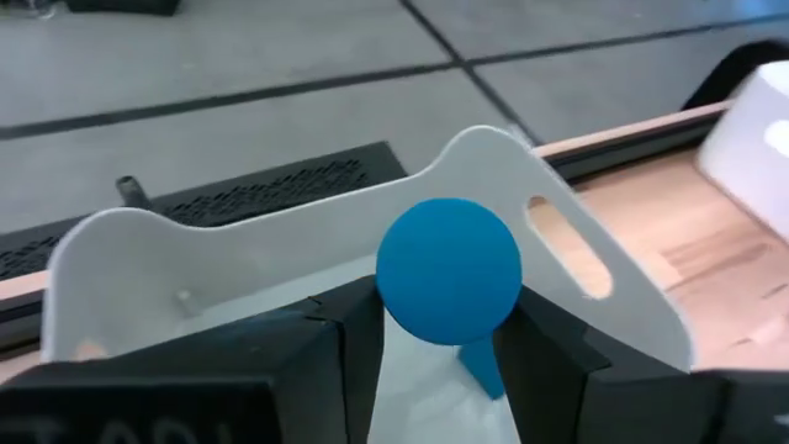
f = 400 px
**Question:** pointing at the blue cylinder block at (450, 267): required horizontal and vertical move
Use mm. No need to be exact.
**Answer:** right by 1 millimetre, up by 19 millimetres

